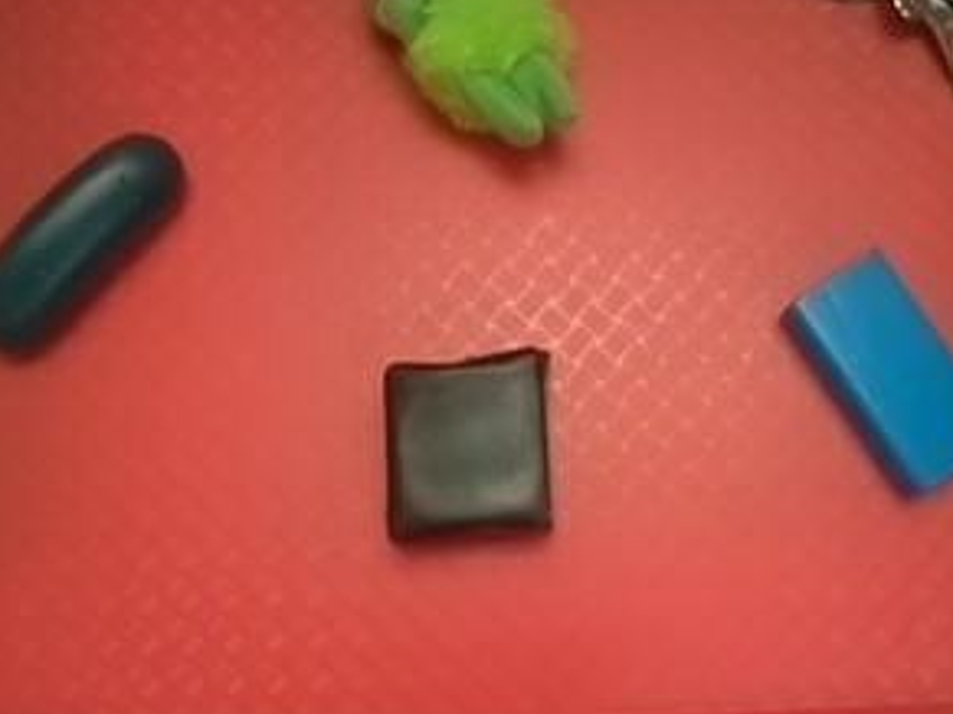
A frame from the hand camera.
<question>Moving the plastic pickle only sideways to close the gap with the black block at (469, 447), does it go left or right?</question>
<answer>right</answer>
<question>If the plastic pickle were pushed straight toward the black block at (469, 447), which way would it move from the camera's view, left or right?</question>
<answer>right</answer>
